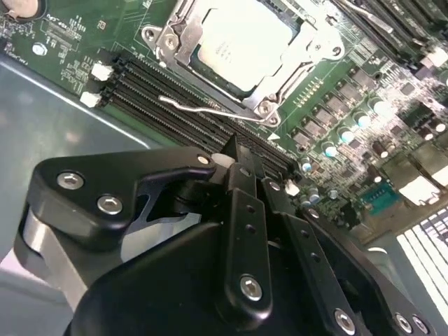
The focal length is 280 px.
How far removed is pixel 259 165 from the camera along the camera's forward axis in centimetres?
14.5

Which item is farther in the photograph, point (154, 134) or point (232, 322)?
point (154, 134)

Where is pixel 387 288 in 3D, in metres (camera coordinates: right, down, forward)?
(0.055, 0.041, 0.092)

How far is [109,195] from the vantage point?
0.247 ft

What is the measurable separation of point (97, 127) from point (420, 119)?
0.714 feet

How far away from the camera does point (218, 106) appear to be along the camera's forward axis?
0.613 feet

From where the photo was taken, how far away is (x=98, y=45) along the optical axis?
0.168 metres

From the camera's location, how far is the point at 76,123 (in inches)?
7.32

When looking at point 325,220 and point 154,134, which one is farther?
point 154,134

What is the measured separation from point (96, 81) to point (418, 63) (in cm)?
18.4

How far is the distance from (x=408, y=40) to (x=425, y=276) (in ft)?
0.467

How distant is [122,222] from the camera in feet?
0.230

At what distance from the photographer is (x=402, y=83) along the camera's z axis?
172 mm

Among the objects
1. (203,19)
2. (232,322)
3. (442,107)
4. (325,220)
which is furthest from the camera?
(442,107)

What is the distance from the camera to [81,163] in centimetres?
8.1

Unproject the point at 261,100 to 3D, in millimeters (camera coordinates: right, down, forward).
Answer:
(25, -42, 178)

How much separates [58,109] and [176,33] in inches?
3.68

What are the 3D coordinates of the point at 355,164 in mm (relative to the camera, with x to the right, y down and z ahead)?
(100, -1, 209)

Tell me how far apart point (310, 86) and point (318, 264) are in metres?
0.126

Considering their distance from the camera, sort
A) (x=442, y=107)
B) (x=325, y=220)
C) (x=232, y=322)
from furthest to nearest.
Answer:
1. (x=442, y=107)
2. (x=325, y=220)
3. (x=232, y=322)

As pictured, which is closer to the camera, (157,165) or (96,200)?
(96,200)

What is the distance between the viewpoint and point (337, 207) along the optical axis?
237 mm
